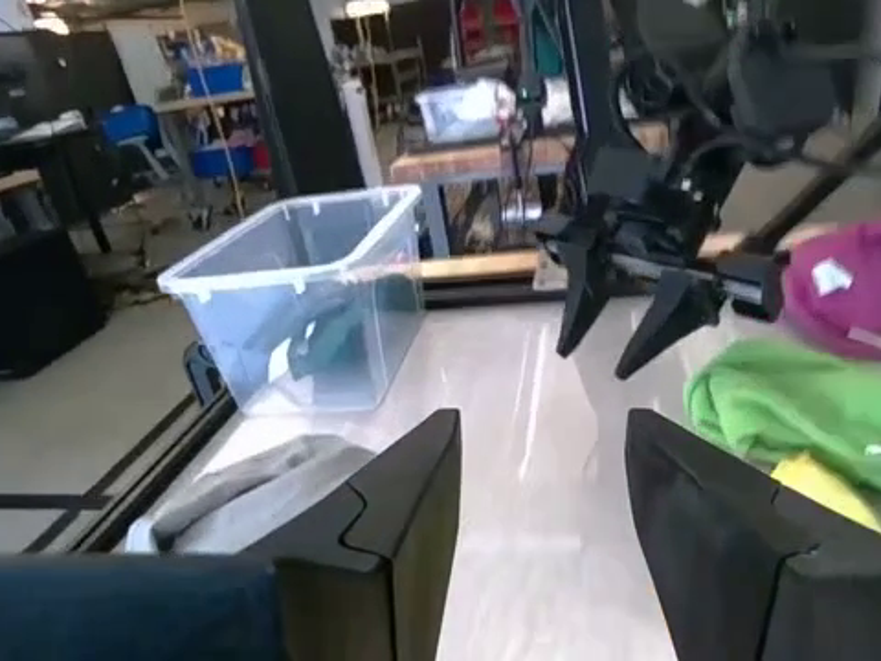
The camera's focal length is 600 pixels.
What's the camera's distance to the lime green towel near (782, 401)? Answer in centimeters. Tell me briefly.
Estimated at 38.8cm.
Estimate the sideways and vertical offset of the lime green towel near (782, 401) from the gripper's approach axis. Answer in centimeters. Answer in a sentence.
It's 17.7cm right and 11.8cm down.
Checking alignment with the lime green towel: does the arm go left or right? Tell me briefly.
The lime green towel? right.
